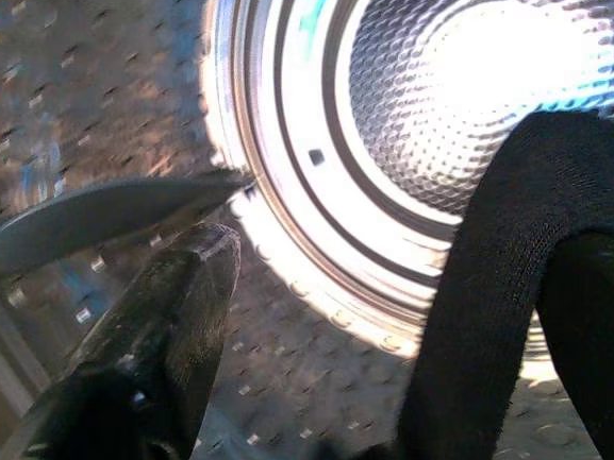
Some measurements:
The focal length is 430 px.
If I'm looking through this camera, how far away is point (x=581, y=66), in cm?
41.9 cm
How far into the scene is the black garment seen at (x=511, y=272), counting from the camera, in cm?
8.1 cm
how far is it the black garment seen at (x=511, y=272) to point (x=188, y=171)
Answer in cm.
44.0 cm
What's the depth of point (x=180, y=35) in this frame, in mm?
439 mm
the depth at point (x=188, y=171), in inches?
18.9 in
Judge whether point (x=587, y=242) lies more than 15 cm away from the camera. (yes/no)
no
